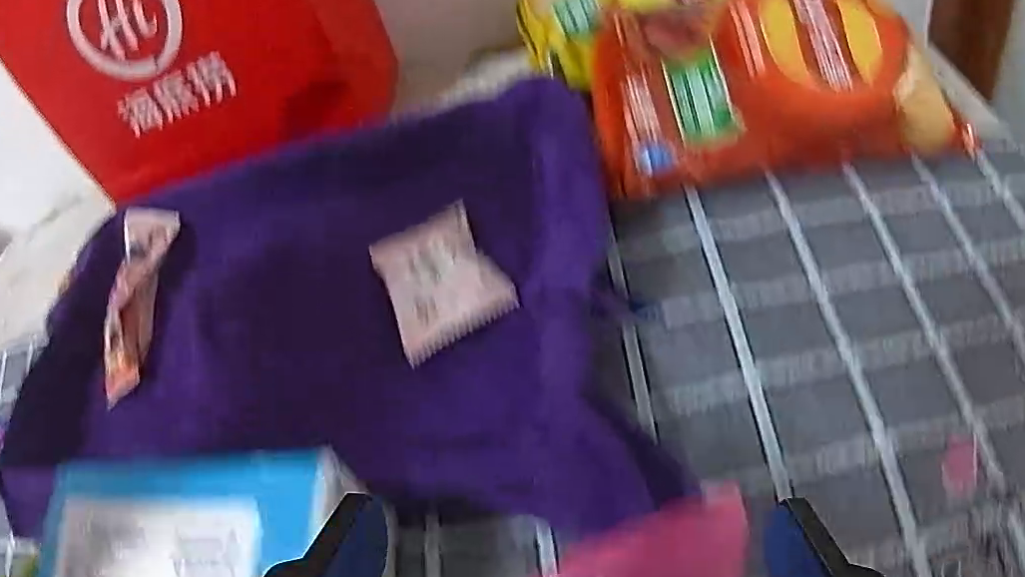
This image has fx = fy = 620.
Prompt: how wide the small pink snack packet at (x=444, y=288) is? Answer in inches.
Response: about 1.8 inches

